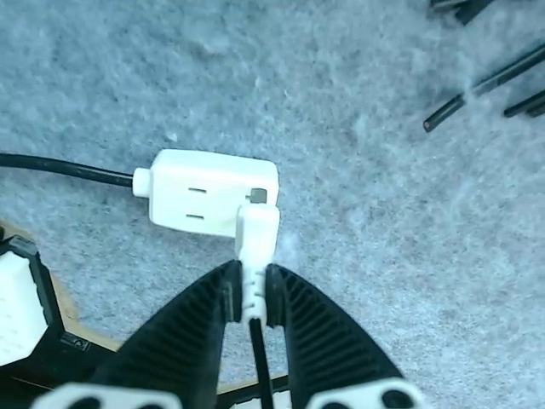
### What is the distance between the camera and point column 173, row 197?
around 153 mm

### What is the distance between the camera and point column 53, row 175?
around 167 mm

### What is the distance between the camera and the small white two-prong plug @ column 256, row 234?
around 133 mm

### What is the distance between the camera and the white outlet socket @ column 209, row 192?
around 152 mm

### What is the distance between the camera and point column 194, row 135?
around 158 mm

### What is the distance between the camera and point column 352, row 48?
around 142 mm

